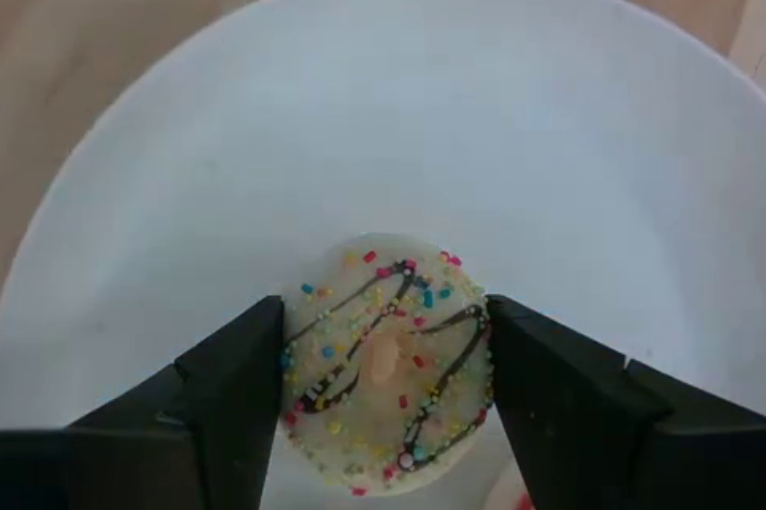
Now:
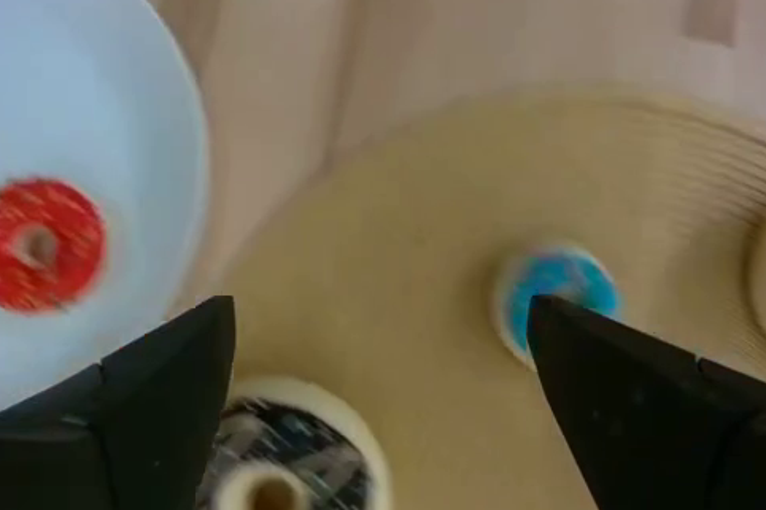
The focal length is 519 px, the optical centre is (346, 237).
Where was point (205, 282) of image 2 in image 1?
out of view
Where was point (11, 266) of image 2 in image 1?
out of view
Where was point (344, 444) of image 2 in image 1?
out of view
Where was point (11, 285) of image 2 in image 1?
out of view
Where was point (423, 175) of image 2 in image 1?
out of view
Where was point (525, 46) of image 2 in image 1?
out of view
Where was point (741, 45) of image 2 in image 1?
out of view
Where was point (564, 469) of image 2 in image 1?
out of view
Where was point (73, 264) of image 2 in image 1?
out of view
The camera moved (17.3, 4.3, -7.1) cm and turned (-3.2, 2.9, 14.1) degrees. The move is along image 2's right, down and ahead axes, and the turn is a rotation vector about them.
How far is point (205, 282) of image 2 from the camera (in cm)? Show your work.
In image 1: out of view, so can't triangulate
Estimated depth ≈ 20.4 cm
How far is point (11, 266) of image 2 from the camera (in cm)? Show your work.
In image 1: out of view, so can't triangulate
Estimated depth ≈ 18.0 cm
